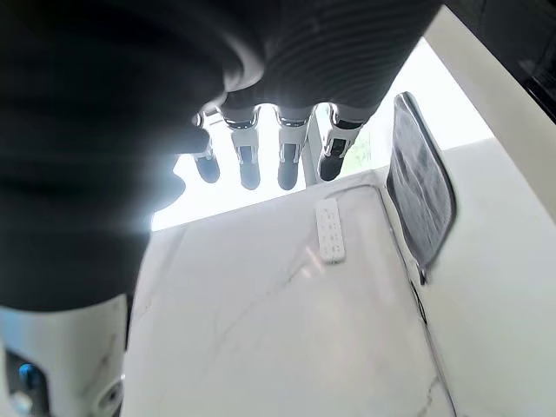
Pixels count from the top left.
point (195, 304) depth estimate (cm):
89
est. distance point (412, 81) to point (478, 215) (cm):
20
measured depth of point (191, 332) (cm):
85
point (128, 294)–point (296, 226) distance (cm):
85
